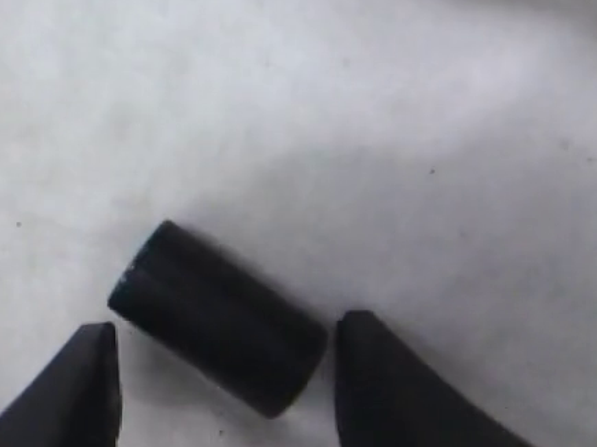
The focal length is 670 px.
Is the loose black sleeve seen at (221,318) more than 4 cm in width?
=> Nope.
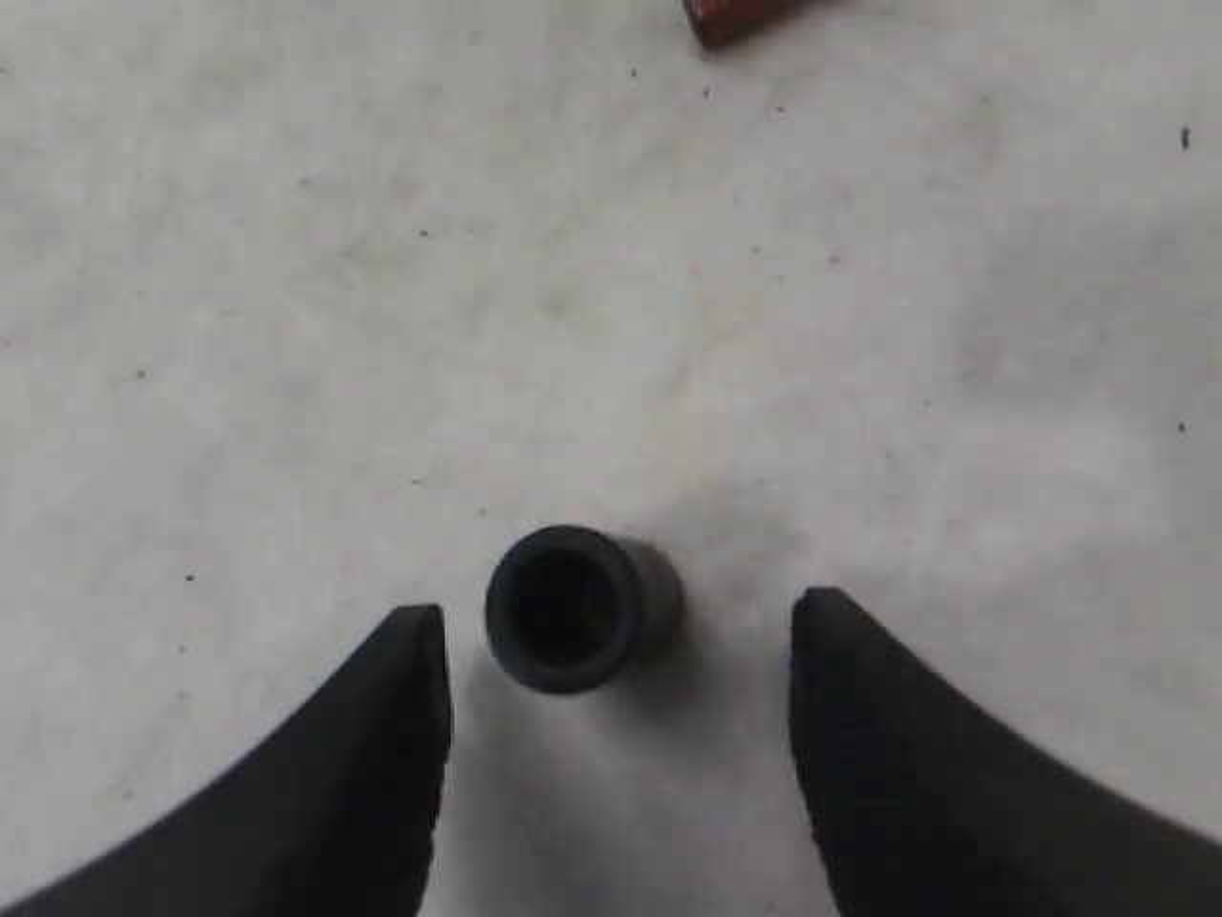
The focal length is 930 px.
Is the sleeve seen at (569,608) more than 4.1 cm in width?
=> Nope.
